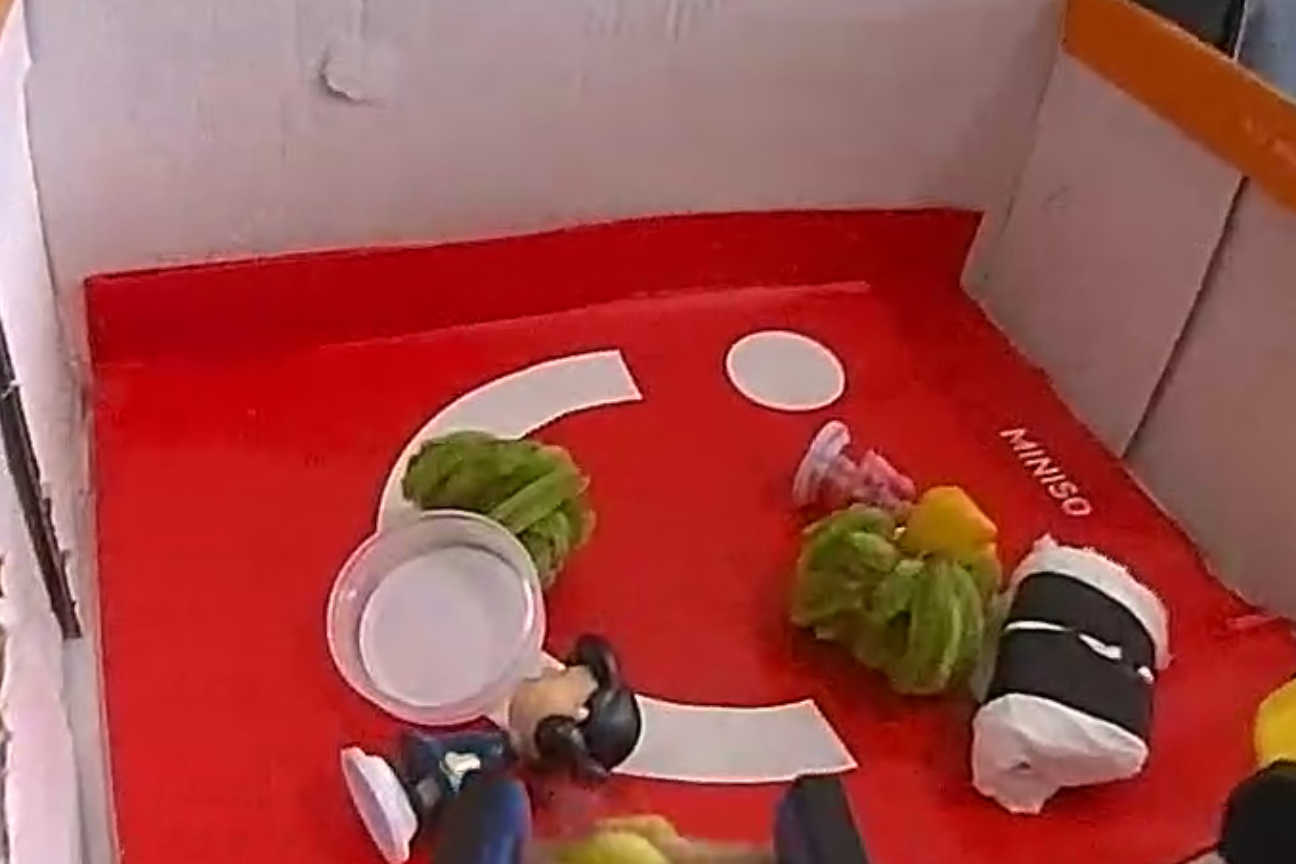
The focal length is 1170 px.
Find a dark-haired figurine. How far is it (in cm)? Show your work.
Location: (568, 717)
Endpoints: (361, 819), (629, 689)
Span in pixels = sqrt((629 - 361)^2 + (819 - 689)^2) = 298 px
Physical span ≈ 5.1 cm
Distance = focal length * physical span / span in pixels = 1170 * 5.1 / 298 = 20.0 cm
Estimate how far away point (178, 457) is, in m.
0.258
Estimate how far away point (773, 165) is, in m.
0.313
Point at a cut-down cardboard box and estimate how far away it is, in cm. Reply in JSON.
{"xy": [1184, 241], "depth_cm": 28.0}
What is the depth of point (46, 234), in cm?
24.4
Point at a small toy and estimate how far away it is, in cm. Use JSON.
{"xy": [1067, 708], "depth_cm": 20.8}
